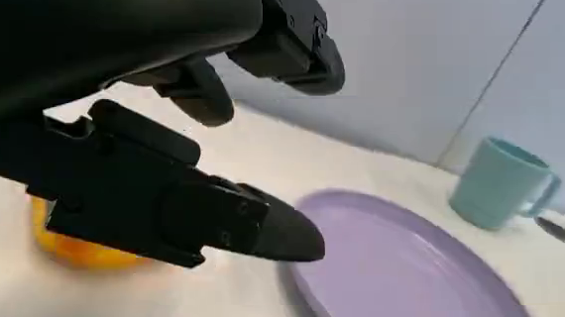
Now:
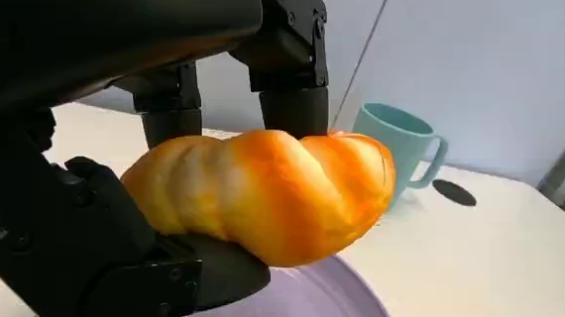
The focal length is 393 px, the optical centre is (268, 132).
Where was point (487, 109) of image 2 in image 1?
out of view
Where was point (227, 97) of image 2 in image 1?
[359, 119]
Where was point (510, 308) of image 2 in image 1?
out of view
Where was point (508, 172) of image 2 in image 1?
out of view
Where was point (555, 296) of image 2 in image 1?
out of view
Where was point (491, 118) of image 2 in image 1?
out of view
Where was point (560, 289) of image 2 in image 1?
out of view
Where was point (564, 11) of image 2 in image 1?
out of view
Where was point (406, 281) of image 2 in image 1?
[520, 286]
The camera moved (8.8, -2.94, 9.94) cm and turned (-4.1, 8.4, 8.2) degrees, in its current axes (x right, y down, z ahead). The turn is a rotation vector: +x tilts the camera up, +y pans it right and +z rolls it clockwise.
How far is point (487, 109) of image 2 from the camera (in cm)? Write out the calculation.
Same point in image 1: out of view, so can't triangulate
Depth ~ 48.5 cm
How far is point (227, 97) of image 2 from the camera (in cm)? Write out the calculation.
Same point in image 1: (359, 119)
Lens distortion: small
With the camera's turn undone = (359, 119) rotated by (4.1, -8.4, -8.2) degrees = (296, 83)
Shift in x = 296 - 227 = 69 px
Pixels from centre = 296 - 268 = 28 px
Depth = (focal length * move right - pixels from centre * move ahead) / shift = (393 * 8.8 - 28 * 9.94) / 69 = (3458.4 - 278.32) / 69 = 3180.08 / 69 = 46.1 cm
